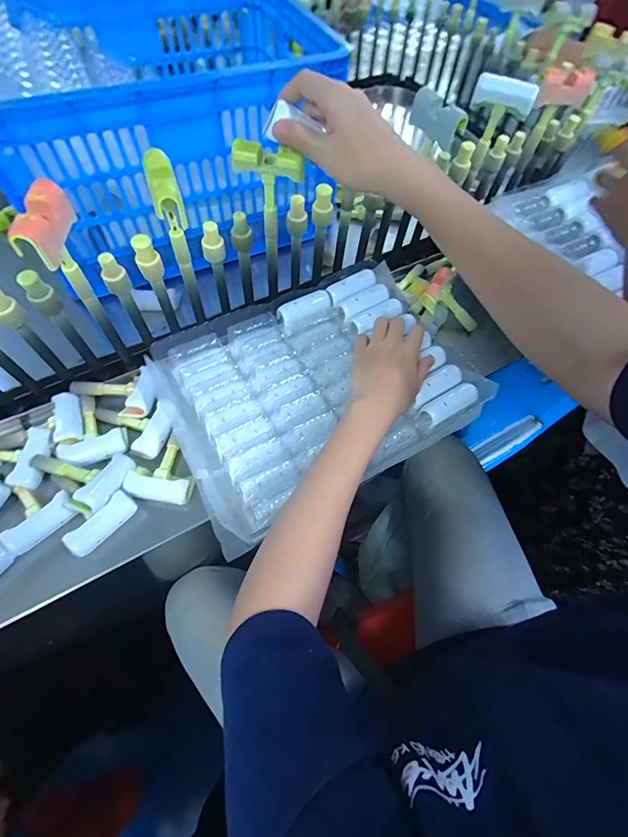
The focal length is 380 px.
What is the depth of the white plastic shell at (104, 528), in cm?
43.1
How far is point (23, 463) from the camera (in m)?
0.454
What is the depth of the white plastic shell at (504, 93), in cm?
49.1
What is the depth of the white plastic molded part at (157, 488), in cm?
44.9
